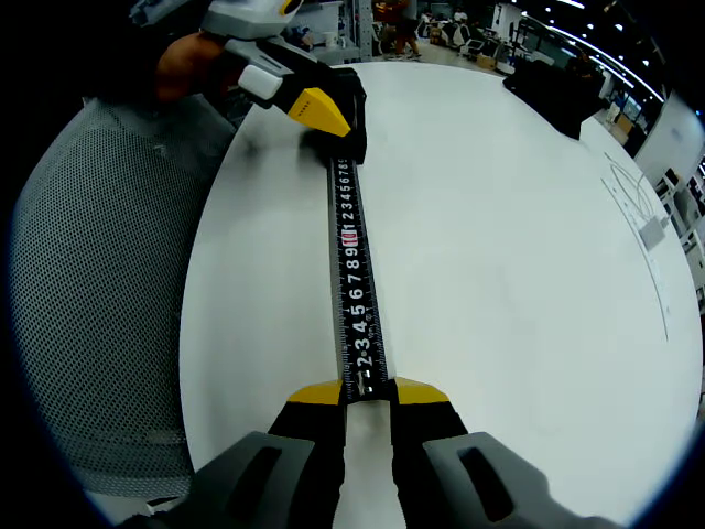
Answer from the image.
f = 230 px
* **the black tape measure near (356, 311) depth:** 132 millimeters
